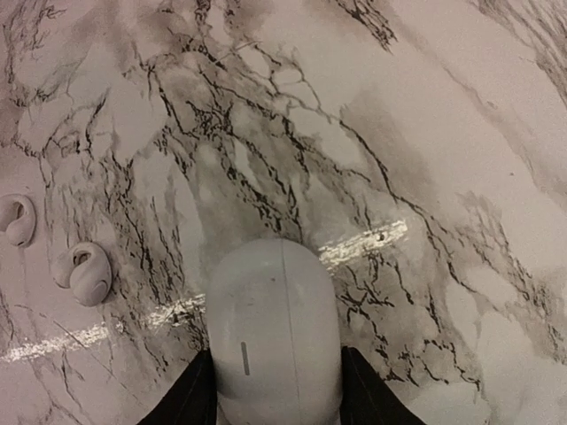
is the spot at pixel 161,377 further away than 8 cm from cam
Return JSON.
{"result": true}
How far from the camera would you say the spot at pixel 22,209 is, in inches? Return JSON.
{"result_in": 4.5}
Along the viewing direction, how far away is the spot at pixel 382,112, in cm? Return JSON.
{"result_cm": 11.4}
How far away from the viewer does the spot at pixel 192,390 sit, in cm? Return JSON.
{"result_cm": 6.9}
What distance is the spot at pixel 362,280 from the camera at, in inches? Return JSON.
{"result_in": 4.0}
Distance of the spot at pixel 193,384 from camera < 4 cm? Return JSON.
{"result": false}
